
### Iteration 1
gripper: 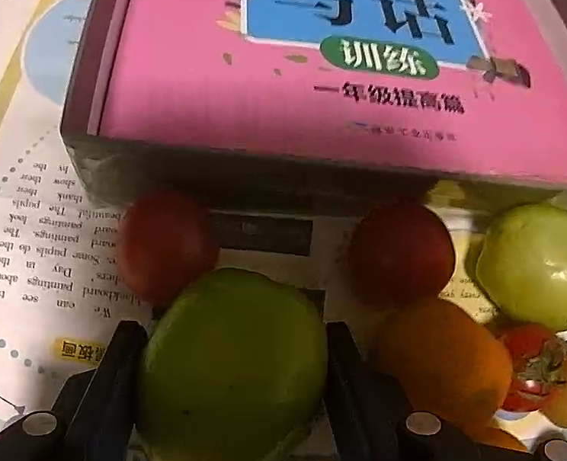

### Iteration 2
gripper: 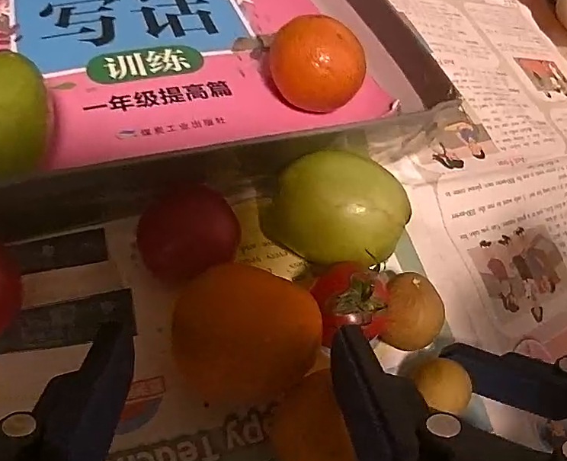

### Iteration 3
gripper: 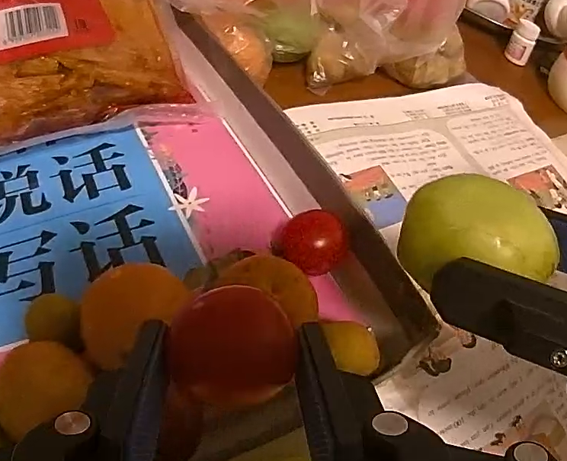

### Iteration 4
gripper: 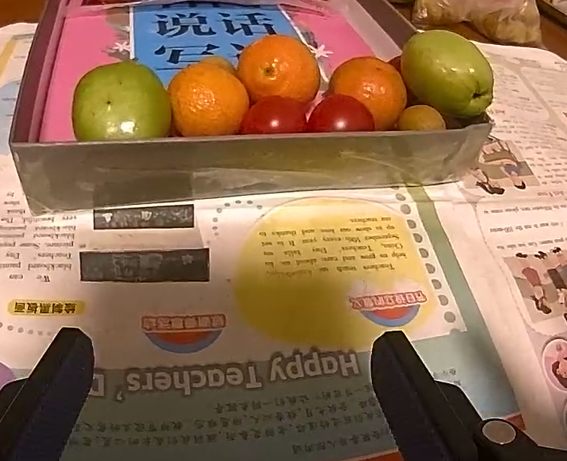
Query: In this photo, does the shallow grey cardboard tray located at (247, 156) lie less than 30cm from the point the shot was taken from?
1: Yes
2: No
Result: 1
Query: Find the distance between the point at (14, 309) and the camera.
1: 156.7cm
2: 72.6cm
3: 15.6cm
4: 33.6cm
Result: 3
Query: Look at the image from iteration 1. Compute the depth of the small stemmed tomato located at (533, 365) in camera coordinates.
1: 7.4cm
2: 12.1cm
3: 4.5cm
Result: 2
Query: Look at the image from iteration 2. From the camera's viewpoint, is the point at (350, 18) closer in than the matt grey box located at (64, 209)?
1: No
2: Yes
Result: 1
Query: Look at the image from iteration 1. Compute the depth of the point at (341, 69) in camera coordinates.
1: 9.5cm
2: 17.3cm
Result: 2
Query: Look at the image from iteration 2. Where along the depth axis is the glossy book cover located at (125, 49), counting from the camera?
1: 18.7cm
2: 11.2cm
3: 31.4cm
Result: 1
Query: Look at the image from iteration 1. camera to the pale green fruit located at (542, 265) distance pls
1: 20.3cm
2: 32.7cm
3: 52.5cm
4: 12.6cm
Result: 4
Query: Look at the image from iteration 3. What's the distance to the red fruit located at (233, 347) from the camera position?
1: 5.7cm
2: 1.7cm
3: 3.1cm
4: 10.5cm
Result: 4
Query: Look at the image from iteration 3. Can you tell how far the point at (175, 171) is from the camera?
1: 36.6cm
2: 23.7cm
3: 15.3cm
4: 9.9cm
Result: 2
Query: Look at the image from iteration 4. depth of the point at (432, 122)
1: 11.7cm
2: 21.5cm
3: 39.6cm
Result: 2
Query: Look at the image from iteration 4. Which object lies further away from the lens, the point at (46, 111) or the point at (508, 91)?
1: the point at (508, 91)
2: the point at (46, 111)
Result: 1
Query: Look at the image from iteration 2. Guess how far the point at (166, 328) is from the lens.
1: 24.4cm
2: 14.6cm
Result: 2
